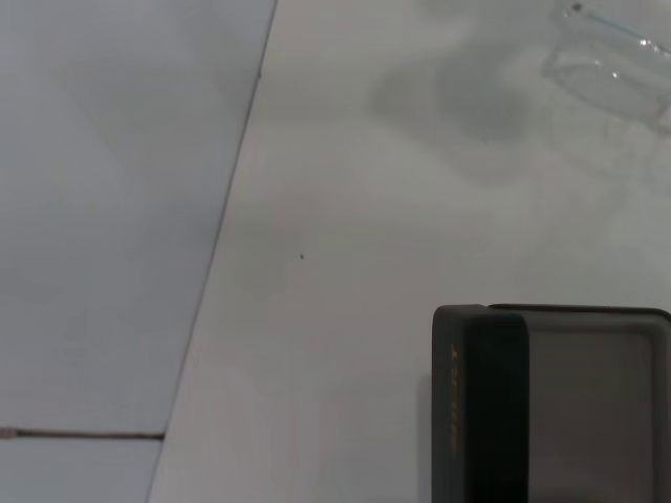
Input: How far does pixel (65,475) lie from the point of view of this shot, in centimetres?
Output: 36.0
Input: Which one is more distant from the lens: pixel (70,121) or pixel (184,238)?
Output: pixel (184,238)
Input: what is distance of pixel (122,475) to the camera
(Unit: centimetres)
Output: 38.7
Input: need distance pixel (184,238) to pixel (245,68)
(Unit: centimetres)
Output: 13.0
